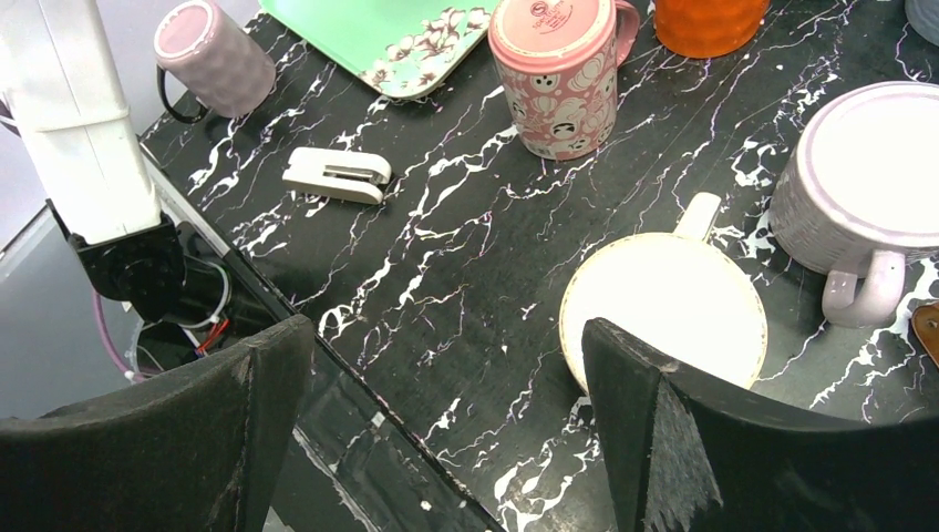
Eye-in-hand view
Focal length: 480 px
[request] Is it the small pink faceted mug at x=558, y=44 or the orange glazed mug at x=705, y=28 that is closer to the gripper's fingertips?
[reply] The small pink faceted mug
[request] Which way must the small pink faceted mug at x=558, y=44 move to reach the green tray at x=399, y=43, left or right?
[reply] Left
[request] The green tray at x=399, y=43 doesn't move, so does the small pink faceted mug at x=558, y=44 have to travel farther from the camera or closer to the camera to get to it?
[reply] Farther
